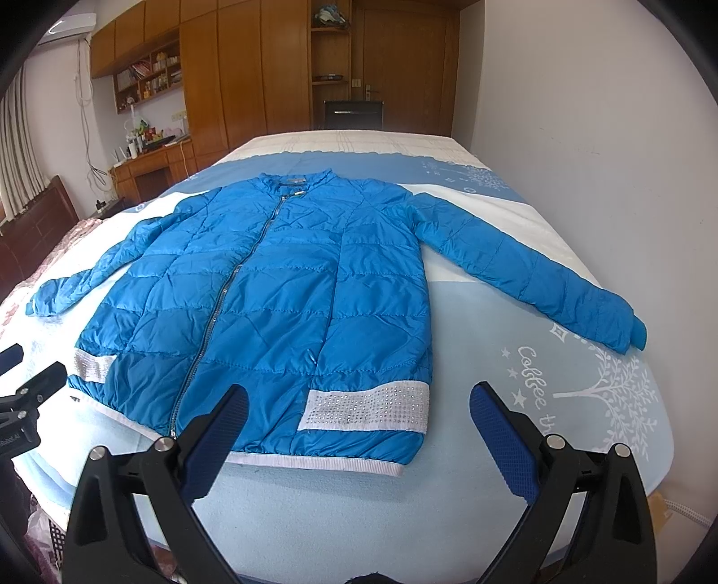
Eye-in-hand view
distance camera to point (193, 290) = 28 centimeters
point (552, 379) depth estimate = 23 centimeters
range to point (506, 424) = 7 centimeters
depth to point (172, 293) = 28 centimeters
